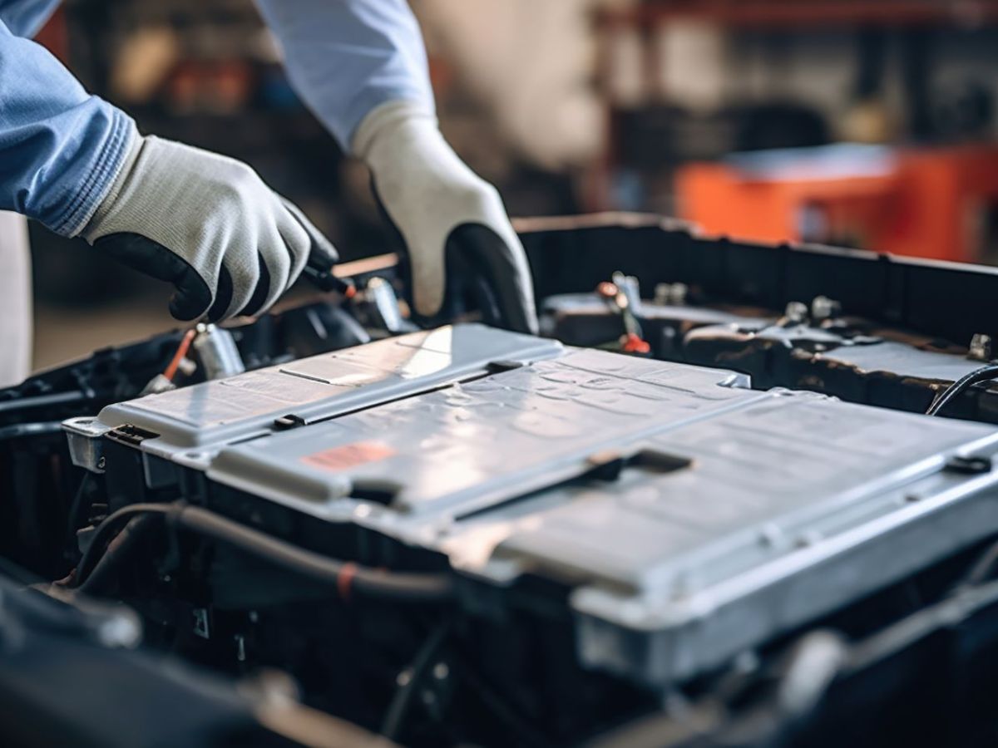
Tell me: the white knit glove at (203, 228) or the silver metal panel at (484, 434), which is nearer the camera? The silver metal panel.
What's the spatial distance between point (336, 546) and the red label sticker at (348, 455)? About 0.078 metres.
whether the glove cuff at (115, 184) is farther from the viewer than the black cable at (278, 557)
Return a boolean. True
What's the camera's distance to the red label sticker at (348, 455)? About 1.150 metres.
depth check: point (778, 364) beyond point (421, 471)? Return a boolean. True
